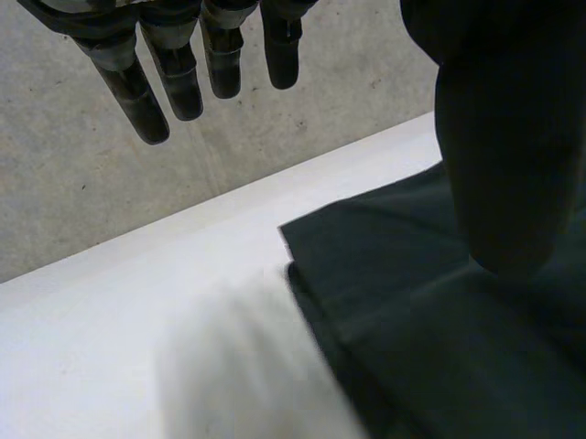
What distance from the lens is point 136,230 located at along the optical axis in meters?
0.626

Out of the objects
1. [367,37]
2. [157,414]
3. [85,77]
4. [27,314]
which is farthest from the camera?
[367,37]

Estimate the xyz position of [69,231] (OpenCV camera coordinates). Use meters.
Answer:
(-0.379, 0.016, 0.602)

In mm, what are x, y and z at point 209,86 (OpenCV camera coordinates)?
(-153, -246, 647)

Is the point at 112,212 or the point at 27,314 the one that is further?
the point at 112,212

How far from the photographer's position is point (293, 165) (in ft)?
2.480

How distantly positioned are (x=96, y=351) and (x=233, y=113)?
49.6cm

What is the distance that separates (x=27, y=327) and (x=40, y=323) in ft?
0.053

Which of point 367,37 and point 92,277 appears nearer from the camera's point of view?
point 92,277

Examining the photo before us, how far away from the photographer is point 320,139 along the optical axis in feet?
2.540

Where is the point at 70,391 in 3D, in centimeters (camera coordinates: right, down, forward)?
(-16.4, 12.5, 26.3)

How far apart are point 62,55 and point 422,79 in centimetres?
74.1

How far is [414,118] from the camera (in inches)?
34.36

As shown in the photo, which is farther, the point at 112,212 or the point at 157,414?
the point at 112,212

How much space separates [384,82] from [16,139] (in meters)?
0.711

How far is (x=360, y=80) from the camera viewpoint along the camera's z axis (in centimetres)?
78.5

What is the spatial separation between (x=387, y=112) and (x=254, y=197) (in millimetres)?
408

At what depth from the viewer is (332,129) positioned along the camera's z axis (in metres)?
0.782

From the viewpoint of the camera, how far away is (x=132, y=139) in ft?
2.016

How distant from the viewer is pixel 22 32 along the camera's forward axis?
1.707 ft

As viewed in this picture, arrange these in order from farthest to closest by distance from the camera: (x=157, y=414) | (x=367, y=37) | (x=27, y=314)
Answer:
(x=367, y=37), (x=27, y=314), (x=157, y=414)

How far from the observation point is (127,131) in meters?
0.609

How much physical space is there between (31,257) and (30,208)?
0.083 metres
